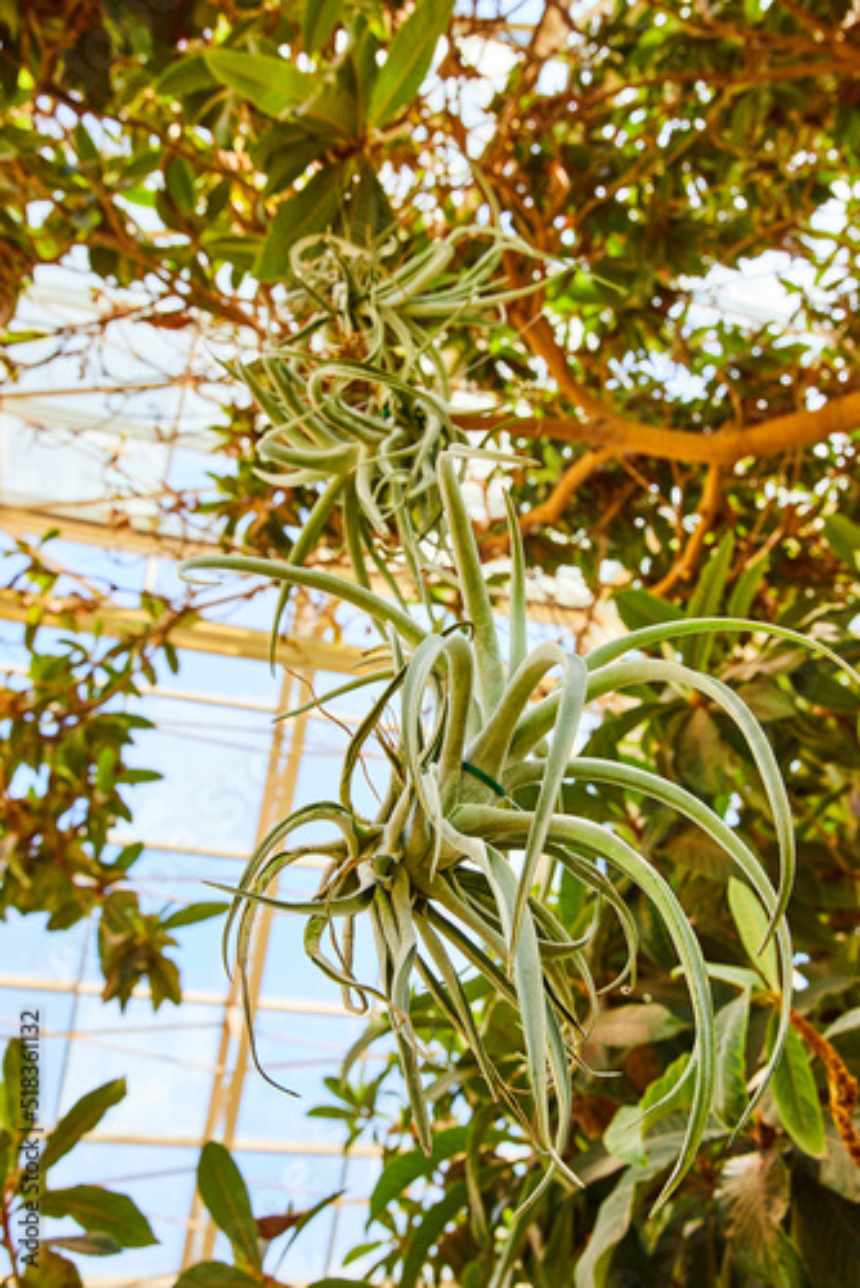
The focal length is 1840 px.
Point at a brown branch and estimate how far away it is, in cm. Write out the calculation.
Pixel: (696, 534)
Opposite edges: (668, 593), (719, 467)
Size in pixels = sqrt((719 - 668)**2 + (593 - 467)**2) = 136 px
True size ~ 16.2 cm
Distance from the camera = focal length * true size / size in pixels = 1840 * 16.2 / 136 = 219.2 cm
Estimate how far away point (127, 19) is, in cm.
182.1
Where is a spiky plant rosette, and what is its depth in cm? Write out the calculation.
Pixel: (372, 387)
Opposite edges: (279, 614), (397, 248)
Size in pixels = sqrt((397 - 279)**2 + (614 - 248)**2) = 385 px
True size ~ 28.5 cm
Distance from the camera = focal length * true size / size in pixels = 1840 * 28.5 / 385 = 136.2 cm
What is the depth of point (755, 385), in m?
2.506
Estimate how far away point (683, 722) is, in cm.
169.1
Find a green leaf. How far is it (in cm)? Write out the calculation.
Pixel: (799, 1096)
Opposite edges: (773, 1021), (814, 1157)
Size in pixels = sqrt((814 - 773)**2 + (1157 - 1021)**2) = 142 px
True size ~ 11.0 cm
Distance from the camera = focal length * true size / size in pixels = 1840 * 11.0 / 142 = 142.5 cm
